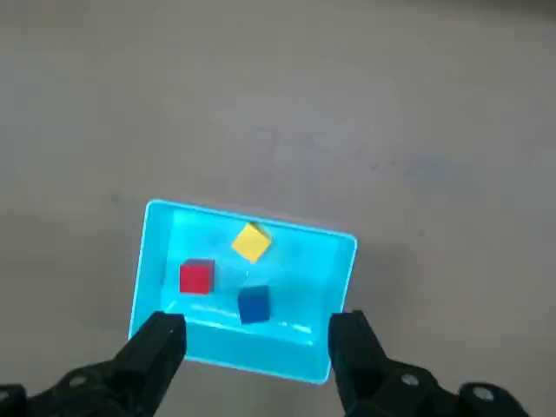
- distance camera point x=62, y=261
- 0.615m
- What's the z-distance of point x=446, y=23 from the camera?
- 0.552m
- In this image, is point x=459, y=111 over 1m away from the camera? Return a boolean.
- False
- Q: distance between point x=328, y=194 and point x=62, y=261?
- 0.504m
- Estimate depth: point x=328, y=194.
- 0.590m
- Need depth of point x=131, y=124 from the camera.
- 0.583m
